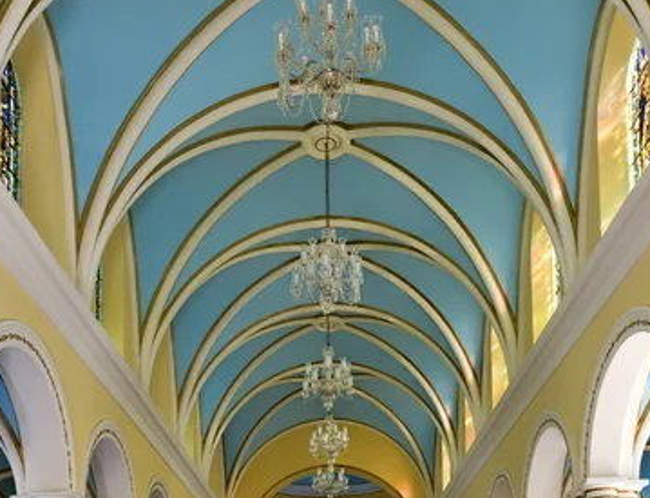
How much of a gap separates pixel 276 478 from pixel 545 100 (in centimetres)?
2421

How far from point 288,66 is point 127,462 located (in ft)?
33.3

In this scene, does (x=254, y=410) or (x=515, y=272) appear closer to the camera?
(x=515, y=272)

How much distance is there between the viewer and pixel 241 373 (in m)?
28.8

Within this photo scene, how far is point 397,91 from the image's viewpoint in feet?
56.6

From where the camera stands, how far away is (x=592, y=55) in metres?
14.9

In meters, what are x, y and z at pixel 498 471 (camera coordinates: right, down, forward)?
(3.07, 3.93, 22.46)

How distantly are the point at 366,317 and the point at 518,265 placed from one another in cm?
761

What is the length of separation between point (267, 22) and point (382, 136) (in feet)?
12.9

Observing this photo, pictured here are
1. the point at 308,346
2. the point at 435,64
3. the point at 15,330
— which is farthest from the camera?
the point at 308,346

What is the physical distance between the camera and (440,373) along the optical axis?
2830cm

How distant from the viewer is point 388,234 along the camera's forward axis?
2192 centimetres

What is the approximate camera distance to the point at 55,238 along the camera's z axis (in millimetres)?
15239

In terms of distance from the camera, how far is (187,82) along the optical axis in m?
16.2

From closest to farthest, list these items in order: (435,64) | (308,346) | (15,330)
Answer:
(15,330)
(435,64)
(308,346)

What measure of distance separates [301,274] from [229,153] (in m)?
5.16

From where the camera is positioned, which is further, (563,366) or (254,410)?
(254,410)

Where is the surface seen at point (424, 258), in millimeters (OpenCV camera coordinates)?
(1732, 159, 22225)

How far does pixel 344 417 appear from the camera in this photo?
120 feet

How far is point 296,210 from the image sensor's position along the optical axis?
71.3 feet

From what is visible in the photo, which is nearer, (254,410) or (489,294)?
(489,294)

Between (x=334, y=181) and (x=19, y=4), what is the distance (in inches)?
378

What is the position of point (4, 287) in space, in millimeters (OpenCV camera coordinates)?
(-3181, 377, 12642)
